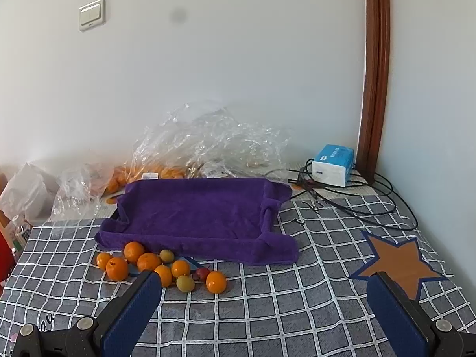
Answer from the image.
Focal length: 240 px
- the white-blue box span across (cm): 10
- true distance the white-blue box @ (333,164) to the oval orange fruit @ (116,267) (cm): 51
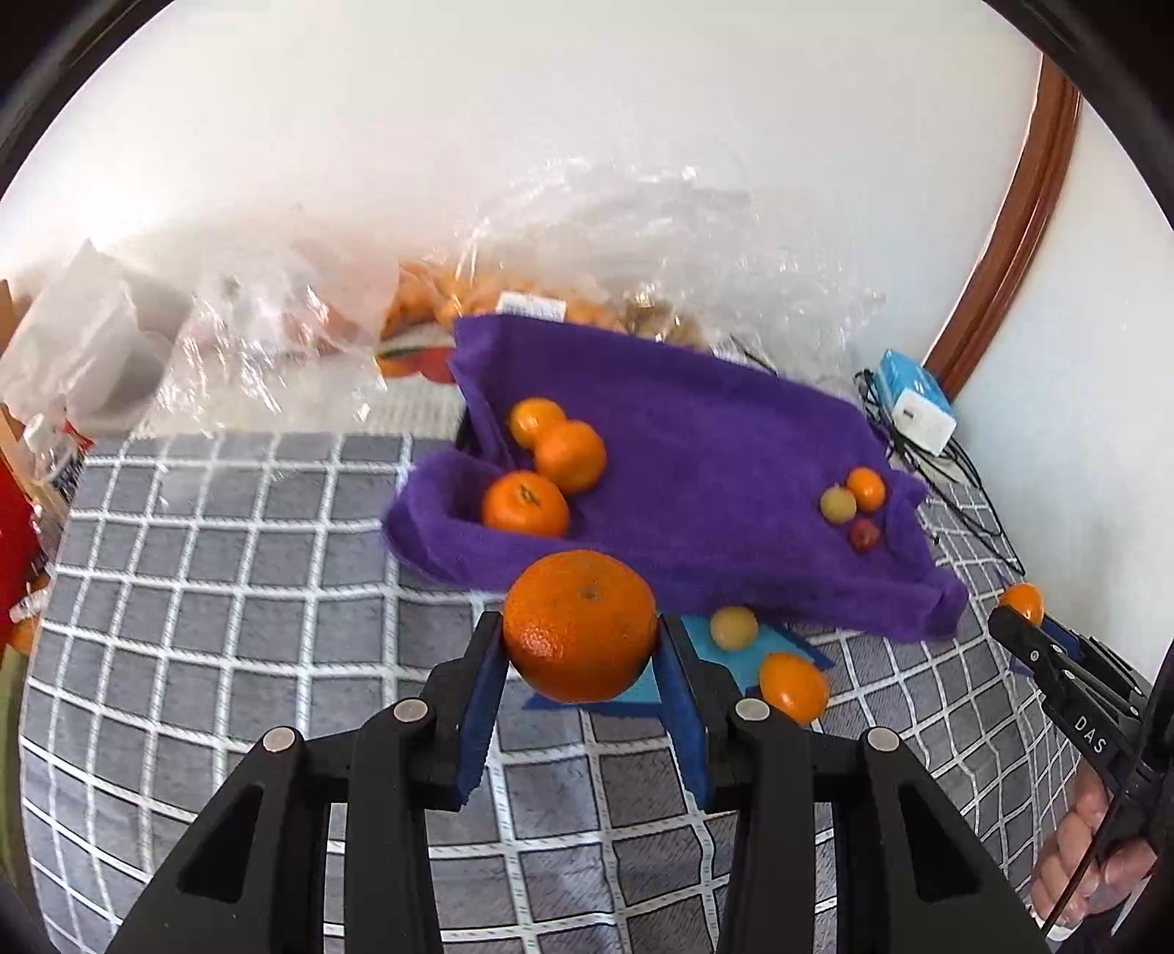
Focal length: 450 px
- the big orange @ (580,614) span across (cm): 4
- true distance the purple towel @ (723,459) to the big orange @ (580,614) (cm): 24
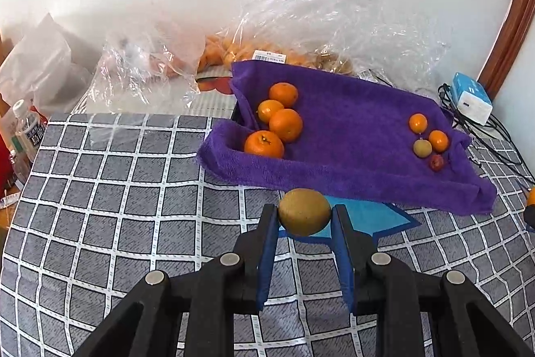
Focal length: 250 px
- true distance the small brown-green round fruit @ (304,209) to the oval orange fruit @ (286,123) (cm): 18
